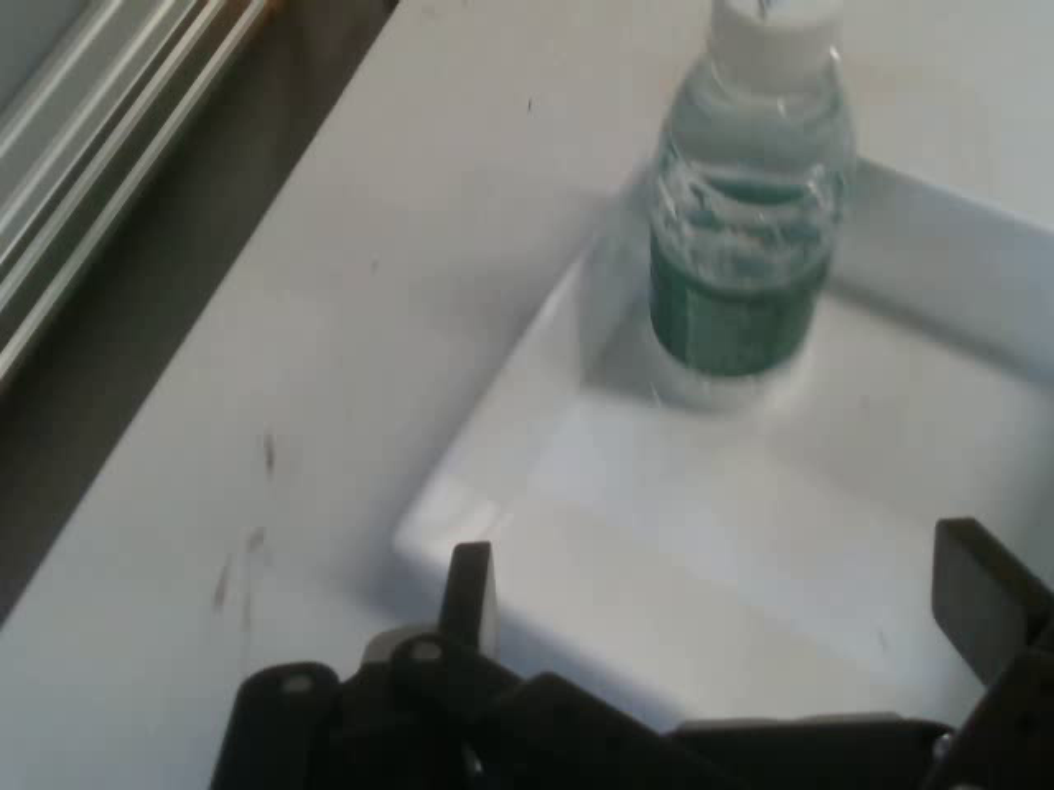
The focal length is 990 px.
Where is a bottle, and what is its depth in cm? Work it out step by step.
Position in the image: (751, 173)
Endpoints: (649, 203), (844, 203)
Apparent size = 844 − 649 = 195 px
Actual size ≈ 5.9 cm
Depth = focal length × actual size / apparent size = 990 × 5.9 / 195 = 30.0 cm
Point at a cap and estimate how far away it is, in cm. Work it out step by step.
Position in the image: (769, 45)
Endpoints: (710, 46), (834, 46)
Apparent size = 834 − 710 = 124 px
Actual size ≈ 3.0 cm
Depth = focal length × actual size / apparent size = 990 × 3.0 / 124 = 24.0 cm
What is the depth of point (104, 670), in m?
0.38
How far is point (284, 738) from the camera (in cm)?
10.8
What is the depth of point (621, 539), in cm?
37.7
